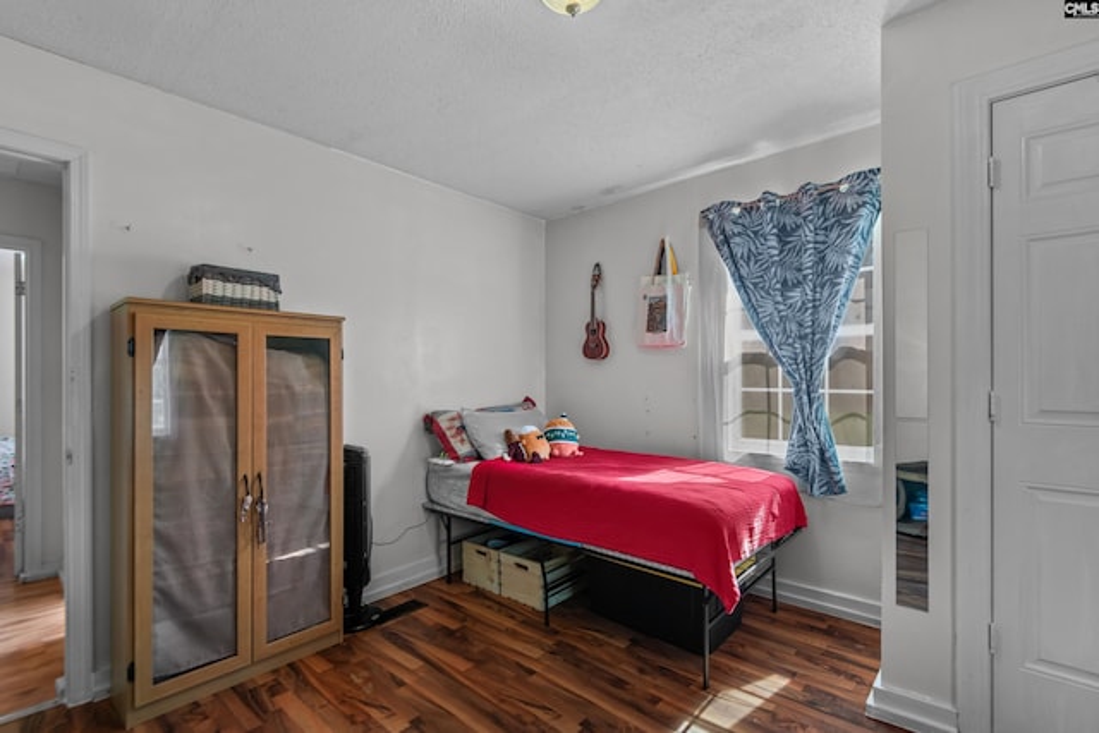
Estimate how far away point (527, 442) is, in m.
3.129
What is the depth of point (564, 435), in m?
3.389
